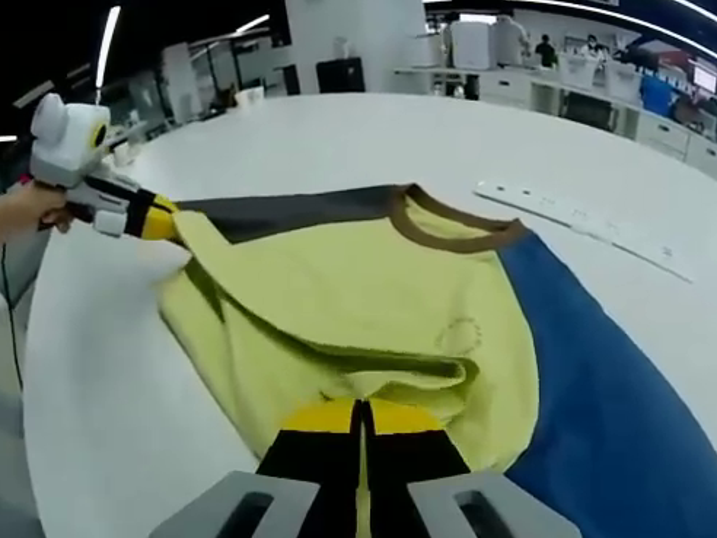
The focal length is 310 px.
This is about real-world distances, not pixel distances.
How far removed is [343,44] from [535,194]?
2691 mm

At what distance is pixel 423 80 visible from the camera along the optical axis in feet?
8.926

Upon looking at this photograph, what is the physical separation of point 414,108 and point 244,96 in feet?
3.278

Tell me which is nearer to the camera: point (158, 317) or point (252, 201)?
point (158, 317)

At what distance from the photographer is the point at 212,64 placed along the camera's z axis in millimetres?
4460

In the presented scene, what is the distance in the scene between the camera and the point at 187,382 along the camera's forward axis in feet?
0.614

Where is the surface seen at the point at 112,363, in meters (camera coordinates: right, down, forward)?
(-0.221, 0.086, 0.203)

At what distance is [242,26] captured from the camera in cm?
426.5

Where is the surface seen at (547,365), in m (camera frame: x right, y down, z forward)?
(0.118, 0.061, 0.161)

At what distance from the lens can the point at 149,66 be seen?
3790 millimetres

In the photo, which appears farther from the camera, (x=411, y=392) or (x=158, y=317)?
(x=158, y=317)

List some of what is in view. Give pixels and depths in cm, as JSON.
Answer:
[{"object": "white strip", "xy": [580, 225], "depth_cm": 26.9}]

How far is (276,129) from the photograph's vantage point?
2.399ft

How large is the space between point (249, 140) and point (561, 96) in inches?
111.32

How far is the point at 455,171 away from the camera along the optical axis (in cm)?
39.4

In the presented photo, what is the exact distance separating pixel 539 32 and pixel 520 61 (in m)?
2.639

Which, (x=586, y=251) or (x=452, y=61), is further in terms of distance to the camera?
(x=452, y=61)

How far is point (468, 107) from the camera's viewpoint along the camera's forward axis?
71.9 centimetres
